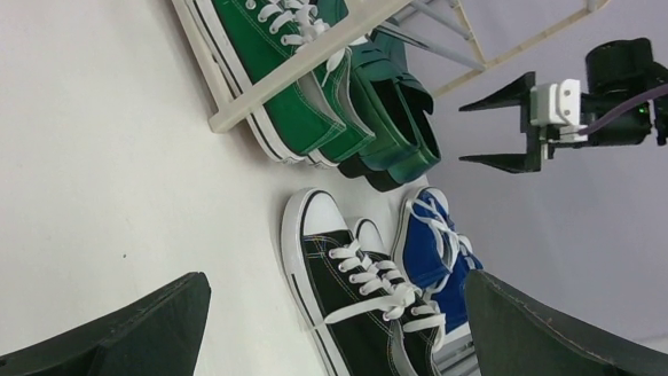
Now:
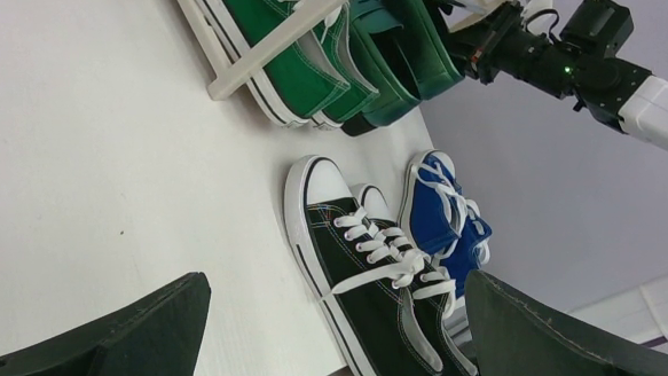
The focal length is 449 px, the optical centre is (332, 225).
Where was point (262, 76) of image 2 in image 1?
[262, 112]
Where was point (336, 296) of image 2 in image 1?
[328, 326]
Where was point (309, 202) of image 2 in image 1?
[306, 233]
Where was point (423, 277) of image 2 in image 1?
[414, 311]
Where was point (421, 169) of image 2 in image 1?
[415, 204]
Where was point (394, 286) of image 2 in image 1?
[385, 317]
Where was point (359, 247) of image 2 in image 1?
[352, 278]
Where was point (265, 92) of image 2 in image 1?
[263, 128]
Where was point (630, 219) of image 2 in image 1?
[618, 260]
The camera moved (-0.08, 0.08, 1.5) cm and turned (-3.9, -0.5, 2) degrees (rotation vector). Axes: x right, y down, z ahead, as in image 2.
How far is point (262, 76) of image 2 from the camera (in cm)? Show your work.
Match in image 1: (262, 112)
Lens distortion: small
Without the rotation = (262, 112) rotated by (3.9, 0.5, -2) degrees = (260, 82)
Shift in y = 82 - 76 = 6 px, too small to triangulate
Depth ~ 41.1 cm
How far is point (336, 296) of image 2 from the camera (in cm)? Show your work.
Match in image 1: (328, 326)
Lens distortion: small
Without the rotation = (328, 326) rotated by (3.9, 0.5, -2) degrees = (335, 294)
Shift in y = 294 - 296 = -2 px, too small to triangulate
Depth ~ 43.6 cm
